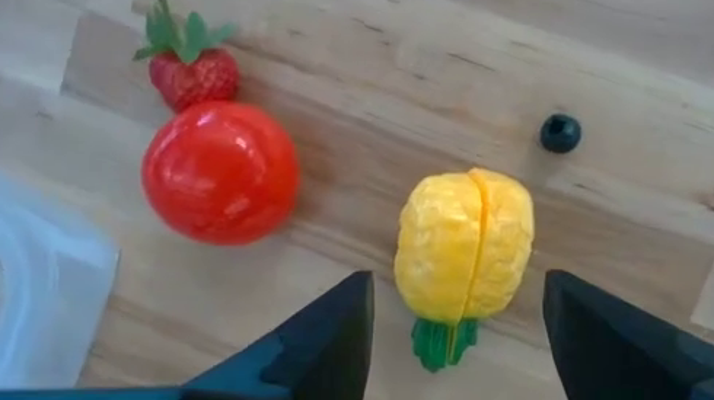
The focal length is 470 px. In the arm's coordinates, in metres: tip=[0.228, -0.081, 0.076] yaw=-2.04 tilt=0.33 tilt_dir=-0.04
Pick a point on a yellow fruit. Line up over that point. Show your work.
Yellow fruit: at (465, 246)
Going straight down, the gripper lands at: (472, 256)
Gap right in the picture: about -0.002 m
Gap up in the picture: about 0.004 m
Picture right, in the arm's axes = (cos(yaw), sin(yaw)) = (cos(-2.04), sin(-2.04)) = (-0.452, -0.892)
Picture up, in the arm's axes = (-sin(yaw), cos(yaw)) = (0.892, -0.452)
Move = gap right * picture right + gap up * picture up = -0.002 * (-0.452, -0.892) + 0.004 * (0.892, -0.452) = (0.004, 0.000) m
Target = tip + move = (0.228, -0.081) + (0.004, 0.000) = (0.232, -0.081) m
Distance to move = sqrt(0.004^2 + 0.000^2) = 0.004 m
Lined up to begin with (within 0.02 m)? 0.004 < 0.02, so yes
